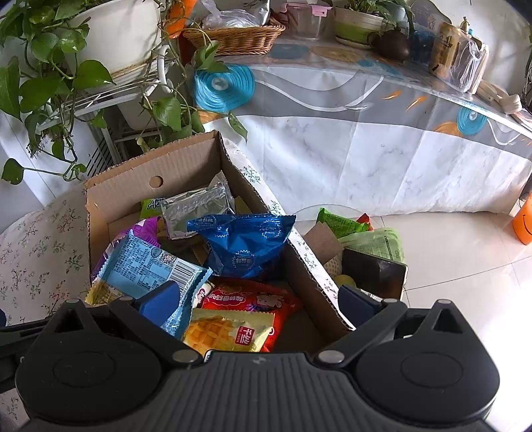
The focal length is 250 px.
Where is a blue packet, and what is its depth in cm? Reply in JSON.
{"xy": [246, 246], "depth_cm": 20.6}
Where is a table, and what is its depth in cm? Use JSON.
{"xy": [365, 110], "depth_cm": 40.9}
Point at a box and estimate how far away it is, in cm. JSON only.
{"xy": [132, 185], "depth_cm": 29.1}
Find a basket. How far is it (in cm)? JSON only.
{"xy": [232, 36], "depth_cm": 34.5}
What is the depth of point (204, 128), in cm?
41.5
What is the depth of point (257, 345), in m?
0.155
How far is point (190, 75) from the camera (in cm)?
35.3
